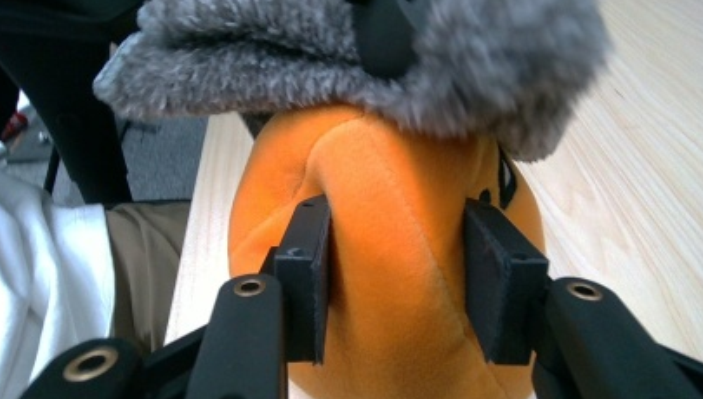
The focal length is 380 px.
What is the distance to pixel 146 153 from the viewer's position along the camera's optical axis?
1.18 meters

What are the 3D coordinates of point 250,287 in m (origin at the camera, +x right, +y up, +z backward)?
(-0.018, -0.016, -0.069)

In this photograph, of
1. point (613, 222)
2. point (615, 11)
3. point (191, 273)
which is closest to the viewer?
point (191, 273)

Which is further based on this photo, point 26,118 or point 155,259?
point 26,118

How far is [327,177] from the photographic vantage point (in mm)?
88

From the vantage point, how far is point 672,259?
0.22 metres

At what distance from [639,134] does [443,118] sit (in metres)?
0.29

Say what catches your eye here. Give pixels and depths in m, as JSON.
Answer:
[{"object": "orange plush", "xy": [396, 250], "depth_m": 0.083}]

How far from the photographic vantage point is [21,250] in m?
0.26

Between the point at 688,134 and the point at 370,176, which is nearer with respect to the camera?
the point at 370,176

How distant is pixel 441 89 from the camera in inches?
3.18

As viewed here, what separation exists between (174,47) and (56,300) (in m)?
0.22

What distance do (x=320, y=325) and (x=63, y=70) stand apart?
39.8cm

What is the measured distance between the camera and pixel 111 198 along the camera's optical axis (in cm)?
48.4

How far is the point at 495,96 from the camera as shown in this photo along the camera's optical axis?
0.255ft

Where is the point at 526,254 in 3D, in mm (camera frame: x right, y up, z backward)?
(34, -10, -72)

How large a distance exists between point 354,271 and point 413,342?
2.2cm

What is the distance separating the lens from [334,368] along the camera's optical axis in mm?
98
